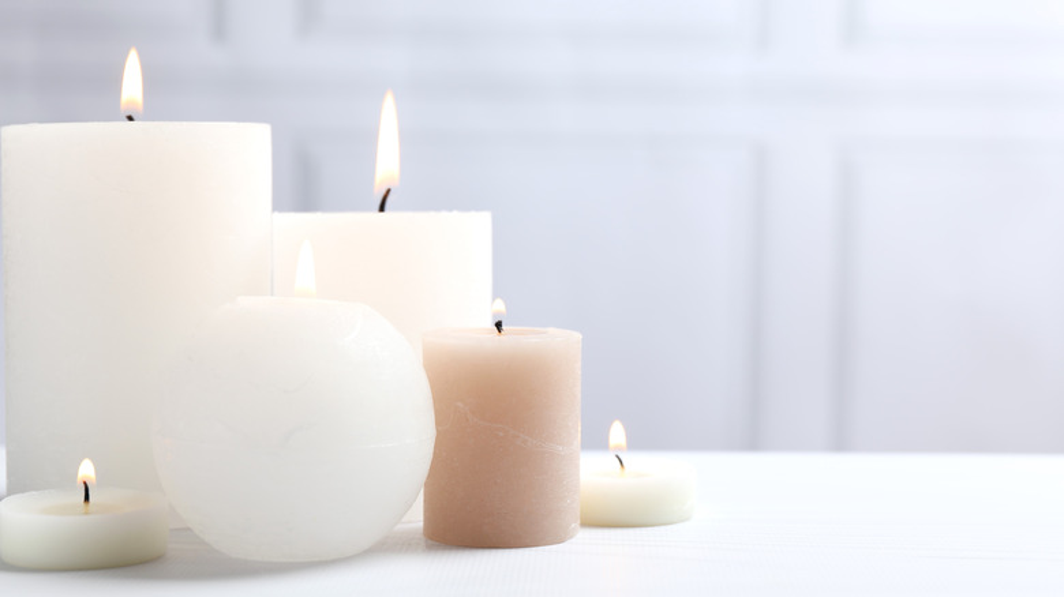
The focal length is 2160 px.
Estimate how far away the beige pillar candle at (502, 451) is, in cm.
66.8
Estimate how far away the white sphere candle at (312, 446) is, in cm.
62.5
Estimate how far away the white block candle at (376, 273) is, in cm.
69.9
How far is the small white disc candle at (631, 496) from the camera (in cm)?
70.3
